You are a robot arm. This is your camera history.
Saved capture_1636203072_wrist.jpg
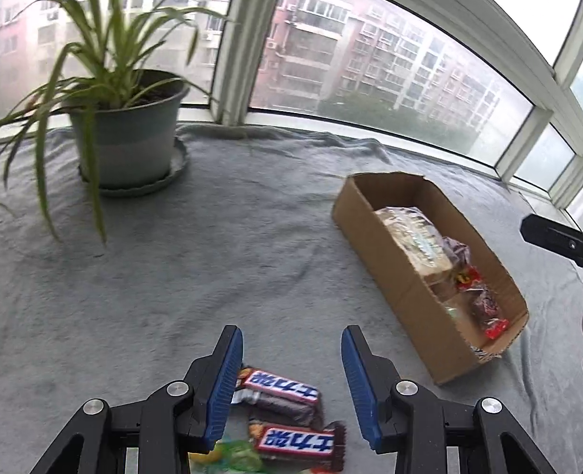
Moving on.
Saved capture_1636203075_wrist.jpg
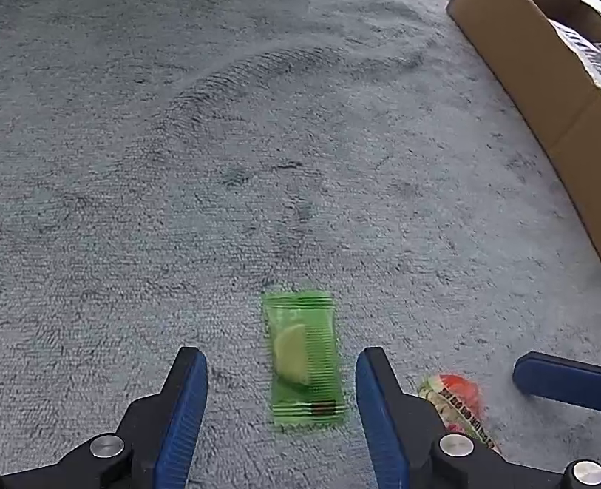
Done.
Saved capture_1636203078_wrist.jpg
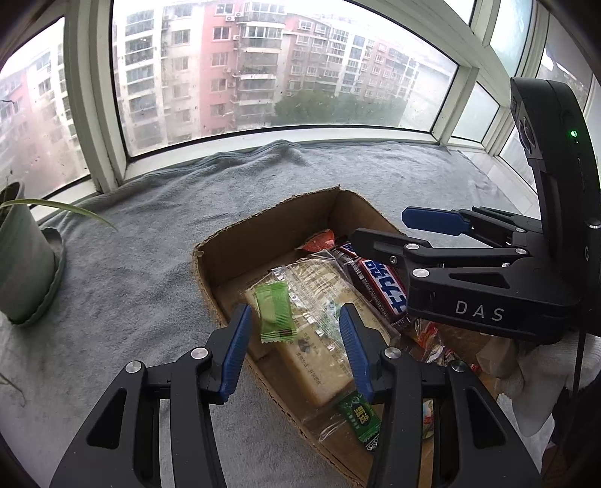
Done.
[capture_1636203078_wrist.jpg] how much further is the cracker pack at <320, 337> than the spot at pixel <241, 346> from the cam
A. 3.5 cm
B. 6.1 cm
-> B.
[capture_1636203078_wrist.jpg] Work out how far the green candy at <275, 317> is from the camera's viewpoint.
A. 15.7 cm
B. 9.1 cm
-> A.
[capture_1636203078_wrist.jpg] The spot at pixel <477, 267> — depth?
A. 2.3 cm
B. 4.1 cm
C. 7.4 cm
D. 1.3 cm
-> C.
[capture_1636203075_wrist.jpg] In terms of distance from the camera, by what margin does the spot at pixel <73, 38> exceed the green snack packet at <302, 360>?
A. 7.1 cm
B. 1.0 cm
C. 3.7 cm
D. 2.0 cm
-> C.
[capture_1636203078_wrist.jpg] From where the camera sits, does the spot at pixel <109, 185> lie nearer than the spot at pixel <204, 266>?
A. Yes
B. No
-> B.
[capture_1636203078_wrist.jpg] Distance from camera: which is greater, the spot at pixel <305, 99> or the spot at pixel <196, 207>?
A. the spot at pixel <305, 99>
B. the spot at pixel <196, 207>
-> A.
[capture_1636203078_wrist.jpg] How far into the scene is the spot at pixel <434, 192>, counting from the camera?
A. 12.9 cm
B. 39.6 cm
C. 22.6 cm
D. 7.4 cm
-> B.
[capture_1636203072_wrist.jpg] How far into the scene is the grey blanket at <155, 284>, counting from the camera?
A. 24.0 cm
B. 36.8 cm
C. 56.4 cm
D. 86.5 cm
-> A.
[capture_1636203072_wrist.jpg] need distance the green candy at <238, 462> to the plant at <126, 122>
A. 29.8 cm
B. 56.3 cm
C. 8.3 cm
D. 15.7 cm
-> A.
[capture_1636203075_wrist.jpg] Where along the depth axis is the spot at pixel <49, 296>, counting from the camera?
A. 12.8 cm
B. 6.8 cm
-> A.
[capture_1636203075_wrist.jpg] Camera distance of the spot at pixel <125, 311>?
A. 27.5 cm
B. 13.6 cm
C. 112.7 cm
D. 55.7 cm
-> B.
